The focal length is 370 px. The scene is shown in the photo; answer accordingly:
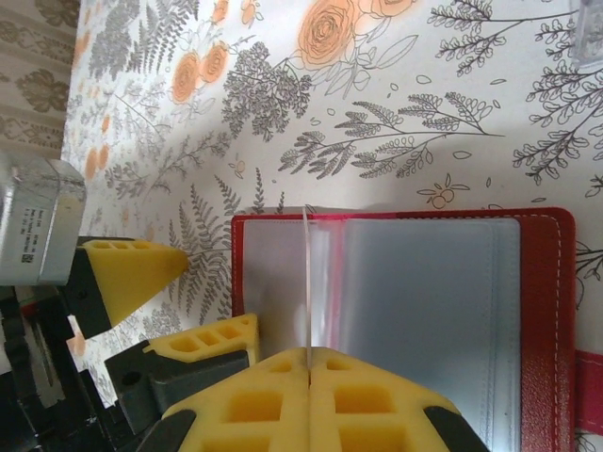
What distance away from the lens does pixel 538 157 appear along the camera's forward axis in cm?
11.7

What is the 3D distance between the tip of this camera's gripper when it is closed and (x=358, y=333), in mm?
42

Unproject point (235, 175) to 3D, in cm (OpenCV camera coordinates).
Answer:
(-4.3, -3.1, 22.9)

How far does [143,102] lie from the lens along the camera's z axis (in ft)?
1.124

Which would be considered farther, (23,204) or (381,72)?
(381,72)

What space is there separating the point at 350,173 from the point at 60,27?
2.167 feet

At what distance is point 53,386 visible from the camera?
135 mm

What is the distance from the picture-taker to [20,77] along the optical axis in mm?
554

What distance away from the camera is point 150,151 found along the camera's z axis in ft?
1.050

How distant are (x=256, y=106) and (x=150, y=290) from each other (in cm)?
13.6

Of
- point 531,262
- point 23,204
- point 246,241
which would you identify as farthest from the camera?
point 246,241

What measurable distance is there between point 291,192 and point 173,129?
0.153 metres

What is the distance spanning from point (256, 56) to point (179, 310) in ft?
0.584

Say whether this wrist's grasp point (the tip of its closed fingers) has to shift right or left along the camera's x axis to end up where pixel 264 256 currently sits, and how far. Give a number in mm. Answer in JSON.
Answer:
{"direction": "left", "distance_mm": 20}

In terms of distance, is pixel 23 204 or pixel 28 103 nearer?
pixel 23 204

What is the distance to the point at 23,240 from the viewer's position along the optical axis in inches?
4.99

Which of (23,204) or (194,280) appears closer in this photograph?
(23,204)

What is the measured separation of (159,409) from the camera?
0.427ft

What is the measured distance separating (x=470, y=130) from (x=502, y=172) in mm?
20

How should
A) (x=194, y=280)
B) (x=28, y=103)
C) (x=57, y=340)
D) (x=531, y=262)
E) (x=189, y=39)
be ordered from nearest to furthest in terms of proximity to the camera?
1. (x=531, y=262)
2. (x=57, y=340)
3. (x=194, y=280)
4. (x=189, y=39)
5. (x=28, y=103)

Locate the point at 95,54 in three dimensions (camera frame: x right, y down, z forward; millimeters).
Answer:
(-269, -221, 468)

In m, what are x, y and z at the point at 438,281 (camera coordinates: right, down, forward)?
(0.042, 0.017, 0.114)

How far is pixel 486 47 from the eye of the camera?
5.19 inches

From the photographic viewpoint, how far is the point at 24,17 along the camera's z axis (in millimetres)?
556

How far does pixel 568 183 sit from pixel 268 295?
0.416 feet

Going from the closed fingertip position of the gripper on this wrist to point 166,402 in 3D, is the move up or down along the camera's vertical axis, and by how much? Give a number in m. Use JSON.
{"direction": "down", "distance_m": 0.026}

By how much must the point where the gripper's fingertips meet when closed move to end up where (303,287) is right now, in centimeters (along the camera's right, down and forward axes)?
(-0.1, -1.0, 5.6)
